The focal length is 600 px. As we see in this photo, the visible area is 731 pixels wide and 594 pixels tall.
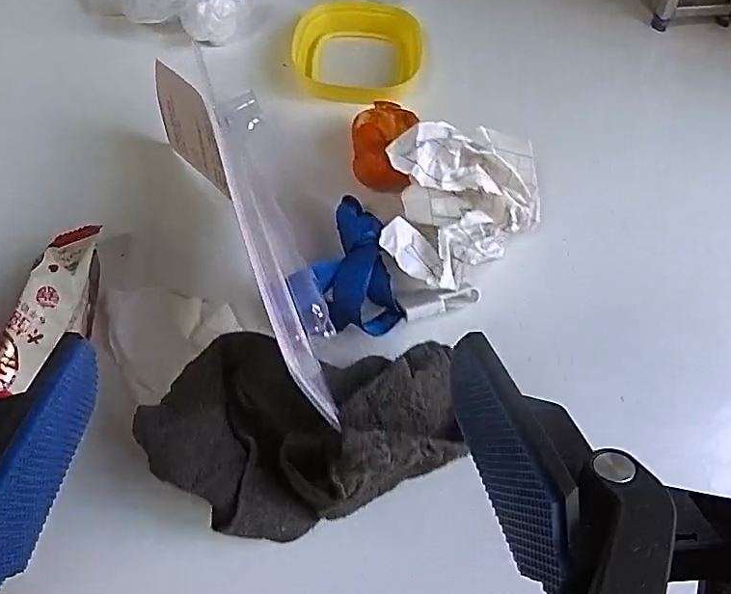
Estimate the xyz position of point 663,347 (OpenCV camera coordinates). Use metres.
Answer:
(0.141, 0.028, 0.255)

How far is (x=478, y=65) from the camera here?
1.059 ft

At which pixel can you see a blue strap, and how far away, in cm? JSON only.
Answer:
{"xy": [362, 270], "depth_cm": 24.0}

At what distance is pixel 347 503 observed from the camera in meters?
0.20

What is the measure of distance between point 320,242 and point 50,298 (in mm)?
123

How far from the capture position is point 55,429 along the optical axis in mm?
91

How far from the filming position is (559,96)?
315 millimetres

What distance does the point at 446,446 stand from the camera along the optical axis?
0.20 metres

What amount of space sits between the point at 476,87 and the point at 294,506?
0.24 m

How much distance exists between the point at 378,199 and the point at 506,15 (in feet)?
0.55

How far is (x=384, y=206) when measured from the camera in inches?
11.07

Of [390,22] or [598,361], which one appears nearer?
[598,361]

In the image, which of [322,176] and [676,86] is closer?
[322,176]

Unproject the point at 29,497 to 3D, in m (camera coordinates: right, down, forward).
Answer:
(-0.050, 0.033, 0.078)

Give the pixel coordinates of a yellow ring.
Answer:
(357, 48)

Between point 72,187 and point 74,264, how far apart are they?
71mm

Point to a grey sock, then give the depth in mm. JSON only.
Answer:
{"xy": [299, 436], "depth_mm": 197}

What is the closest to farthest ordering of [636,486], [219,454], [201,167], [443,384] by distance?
1. [636,486]
2. [219,454]
3. [443,384]
4. [201,167]

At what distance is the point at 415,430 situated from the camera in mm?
204

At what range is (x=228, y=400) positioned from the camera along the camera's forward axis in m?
0.20
